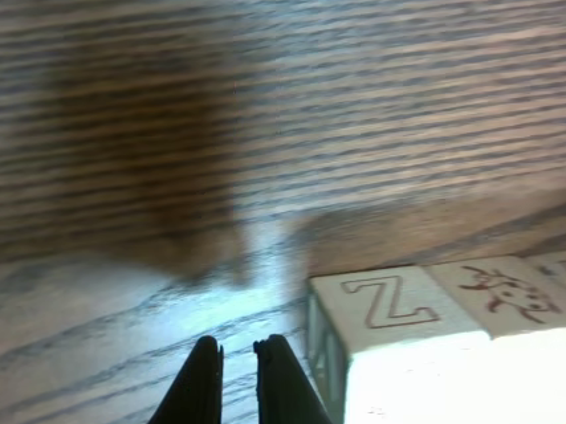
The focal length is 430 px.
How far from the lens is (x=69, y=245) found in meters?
0.10

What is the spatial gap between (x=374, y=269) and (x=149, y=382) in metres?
0.07

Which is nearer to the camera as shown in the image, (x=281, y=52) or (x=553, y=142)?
(x=281, y=52)

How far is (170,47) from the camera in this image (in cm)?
8.6

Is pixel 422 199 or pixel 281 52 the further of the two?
pixel 422 199

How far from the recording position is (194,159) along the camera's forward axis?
3.78 inches

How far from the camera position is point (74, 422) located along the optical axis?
117 mm

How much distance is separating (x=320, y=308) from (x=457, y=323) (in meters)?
0.03

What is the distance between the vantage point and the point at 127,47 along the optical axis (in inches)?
3.31

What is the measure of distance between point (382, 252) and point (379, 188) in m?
0.02

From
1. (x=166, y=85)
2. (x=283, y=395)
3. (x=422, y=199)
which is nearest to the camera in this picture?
(x=283, y=395)

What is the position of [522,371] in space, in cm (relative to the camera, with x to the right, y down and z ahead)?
(5.2, 3.5, 9.9)

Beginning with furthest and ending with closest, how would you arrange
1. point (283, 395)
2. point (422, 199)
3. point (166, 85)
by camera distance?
point (422, 199), point (166, 85), point (283, 395)

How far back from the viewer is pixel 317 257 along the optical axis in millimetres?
113

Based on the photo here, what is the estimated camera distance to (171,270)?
10.5cm

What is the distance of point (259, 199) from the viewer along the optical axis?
0.10 meters

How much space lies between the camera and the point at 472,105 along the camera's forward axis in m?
0.11

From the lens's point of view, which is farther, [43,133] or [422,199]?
[422,199]

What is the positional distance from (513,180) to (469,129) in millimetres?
20

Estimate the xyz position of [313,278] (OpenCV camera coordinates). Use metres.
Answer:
(0.008, 0.017, 0.113)

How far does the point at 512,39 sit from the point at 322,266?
6.9 centimetres

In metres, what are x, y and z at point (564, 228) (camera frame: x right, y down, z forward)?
(0.077, 0.004, 0.127)

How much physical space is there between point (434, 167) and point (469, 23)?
0.03 metres
